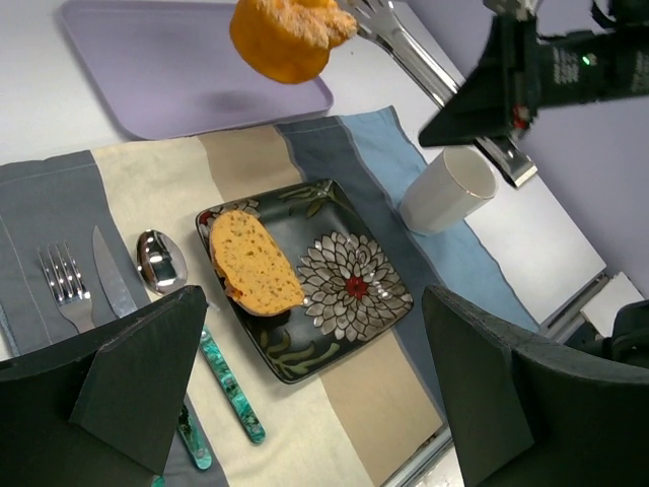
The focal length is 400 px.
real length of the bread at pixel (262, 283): 11.0 centimetres
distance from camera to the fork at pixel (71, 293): 32.6 centimetres
